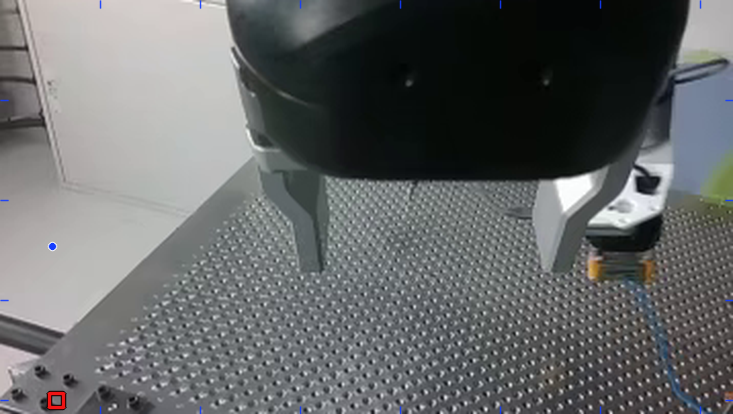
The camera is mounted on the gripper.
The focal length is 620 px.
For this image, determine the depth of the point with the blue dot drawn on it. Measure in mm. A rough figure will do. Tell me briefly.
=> Estimated at 1868 mm.
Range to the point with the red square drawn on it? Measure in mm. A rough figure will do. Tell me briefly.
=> Roughly 569 mm.
